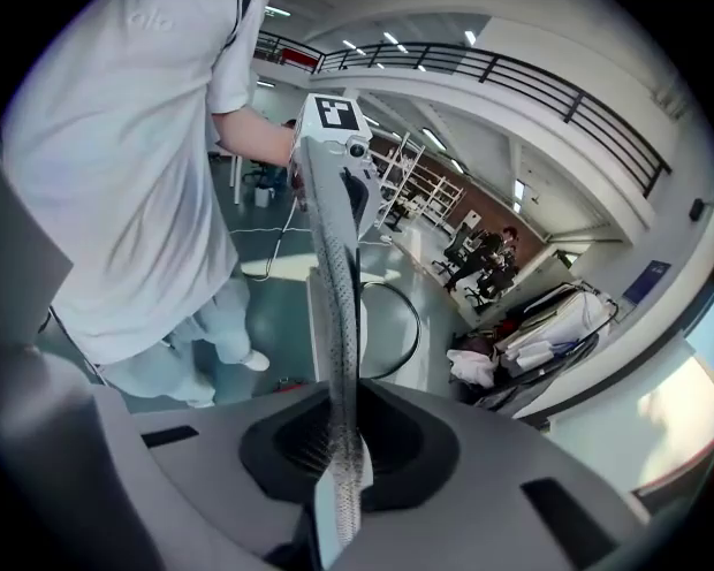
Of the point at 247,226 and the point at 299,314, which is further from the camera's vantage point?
the point at 247,226

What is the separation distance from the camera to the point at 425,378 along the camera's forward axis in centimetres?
129.9

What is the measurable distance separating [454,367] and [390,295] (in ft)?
3.149

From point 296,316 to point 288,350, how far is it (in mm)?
281

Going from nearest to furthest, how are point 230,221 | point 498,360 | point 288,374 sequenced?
point 288,374 → point 498,360 → point 230,221

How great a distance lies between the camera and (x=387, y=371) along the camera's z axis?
1228 mm

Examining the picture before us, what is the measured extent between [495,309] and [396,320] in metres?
1.725

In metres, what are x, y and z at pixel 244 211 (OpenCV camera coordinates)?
(-1.453, -0.976, 1.943)

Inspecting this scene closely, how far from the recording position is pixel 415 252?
11.484 ft

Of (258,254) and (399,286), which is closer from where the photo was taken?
(258,254)

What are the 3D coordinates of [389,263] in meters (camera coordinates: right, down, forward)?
(0.446, -0.306, 2.337)

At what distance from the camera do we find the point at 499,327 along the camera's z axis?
145.7cm

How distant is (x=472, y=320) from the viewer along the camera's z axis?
230.7cm

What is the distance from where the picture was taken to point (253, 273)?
137.0cm

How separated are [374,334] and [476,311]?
8.199ft

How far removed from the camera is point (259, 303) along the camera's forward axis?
119.1 centimetres

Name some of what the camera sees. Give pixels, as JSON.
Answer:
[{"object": "dust bag", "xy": [333, 304]}]

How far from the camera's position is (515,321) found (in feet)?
4.301
